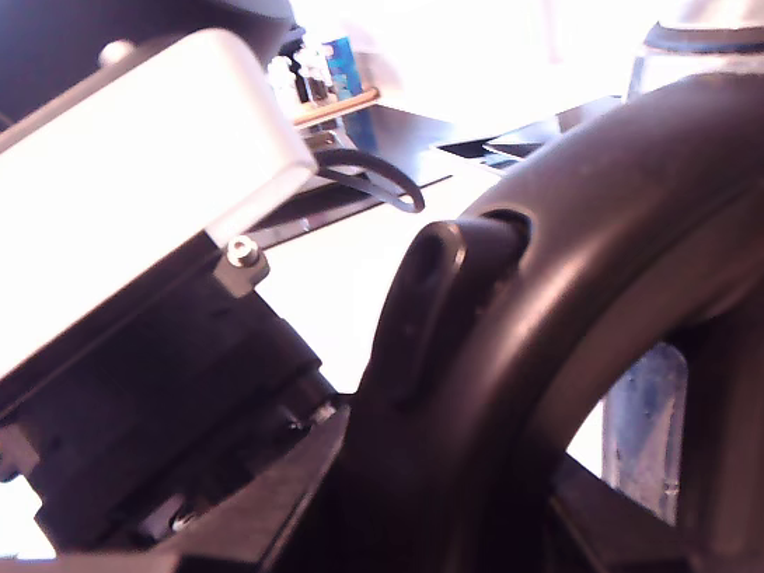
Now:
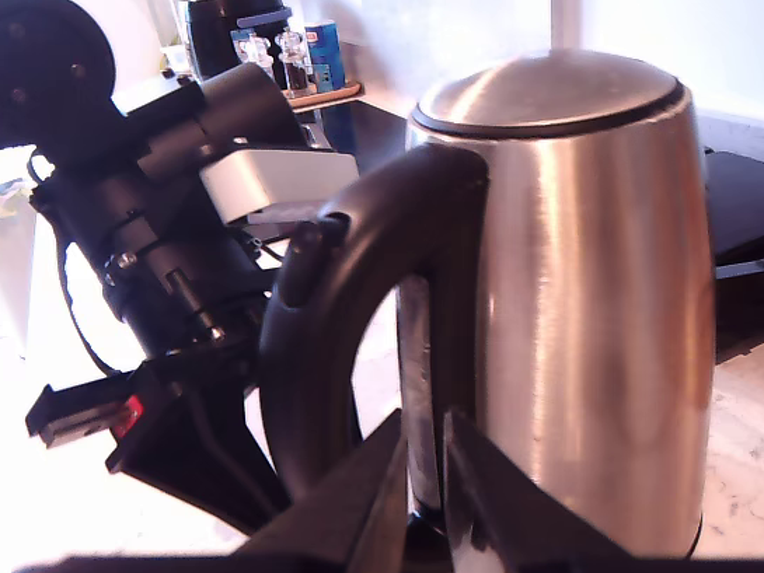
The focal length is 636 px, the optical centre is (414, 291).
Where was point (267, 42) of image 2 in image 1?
[287, 60]
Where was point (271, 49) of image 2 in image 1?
[292, 66]
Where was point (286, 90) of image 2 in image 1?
[308, 102]
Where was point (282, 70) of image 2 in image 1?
[303, 85]
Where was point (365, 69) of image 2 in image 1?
[379, 74]
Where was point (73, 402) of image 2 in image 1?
moved
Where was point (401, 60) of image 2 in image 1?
[411, 63]
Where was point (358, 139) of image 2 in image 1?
[378, 139]
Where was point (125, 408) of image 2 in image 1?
moved
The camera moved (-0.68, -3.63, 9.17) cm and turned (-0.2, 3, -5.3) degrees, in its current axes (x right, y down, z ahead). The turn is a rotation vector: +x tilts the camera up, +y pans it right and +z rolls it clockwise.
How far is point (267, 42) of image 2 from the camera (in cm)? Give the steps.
Match in image 1: (287, 60)
Lens distortion: small
Corrected for the turn = (287, 60) rotated by (0.2, -3, 5.3) degrees = (274, 42)
Shift in x = 274 - 267 = 7 px, too small to triangulate
Depth by eye ~ 109.3 cm
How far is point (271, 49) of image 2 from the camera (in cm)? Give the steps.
Match in image 1: (292, 66)
Lens distortion: small
Corrected for the turn = (292, 66) rotated by (0.2, -3, 5.3) degrees = (279, 49)
Shift in x = 279 - 271 = 8 px, too small to triangulate
Depth by eye ~ 110.0 cm
